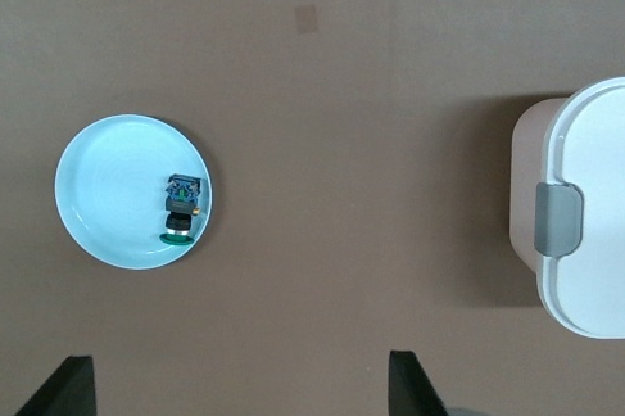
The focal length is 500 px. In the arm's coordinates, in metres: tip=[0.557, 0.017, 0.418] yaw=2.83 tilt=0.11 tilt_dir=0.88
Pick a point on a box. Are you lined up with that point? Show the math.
Box: pixel (617, 207)
Going straight down, the gripper lands at: (282, 156)
Offset right in the picture ~ 0.293 m
Offset up in the picture ~ -0.024 m
Picture right, in the arm's axes = (cos(yaw), sin(yaw)) = (cos(2.83), sin(2.83)) = (-0.952, 0.307)
Picture up, in the arm's axes = (-sin(yaw), cos(yaw)) = (-0.307, -0.952)
Move = offset right * picture right + offset up * picture up = 0.293 * (-0.952, 0.307) + (-0.024) * (-0.307, -0.952) = (-0.272, 0.113) m
Goal = tip + move = (0.557, 0.017) + (-0.272, 0.113) = (0.285, 0.130) m
Length of the move = sqrt((-0.272)**2 + 0.113**2) = 0.295 m
Lined up (within 0.02 m)? 0.295 >= 0.02, so no
